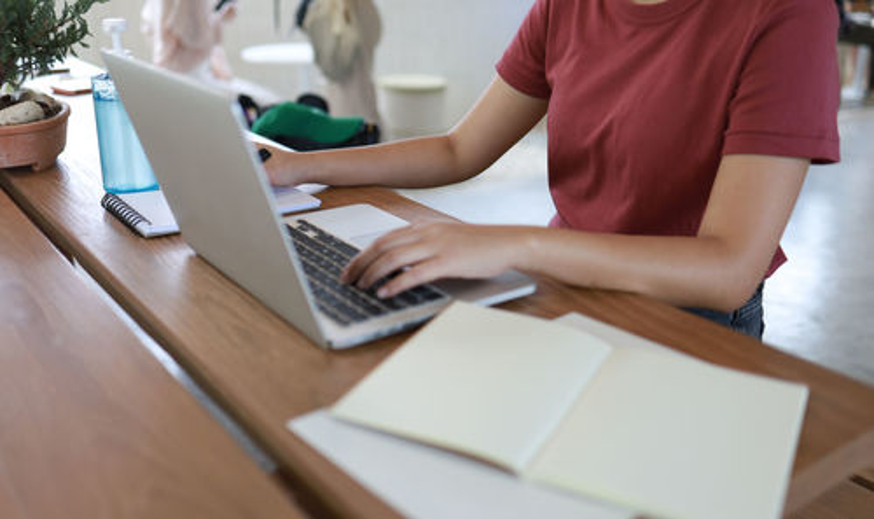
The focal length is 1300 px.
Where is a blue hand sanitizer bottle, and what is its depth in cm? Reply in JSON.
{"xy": [117, 130], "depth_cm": 146.1}
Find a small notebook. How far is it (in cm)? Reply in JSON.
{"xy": [163, 221], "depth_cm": 134.9}
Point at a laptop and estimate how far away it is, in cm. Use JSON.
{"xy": [256, 228], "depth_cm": 106.3}
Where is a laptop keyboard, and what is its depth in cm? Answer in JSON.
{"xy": [339, 294], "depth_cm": 114.5}
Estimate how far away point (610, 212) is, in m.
1.476
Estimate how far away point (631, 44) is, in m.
1.433
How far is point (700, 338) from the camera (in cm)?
112.1
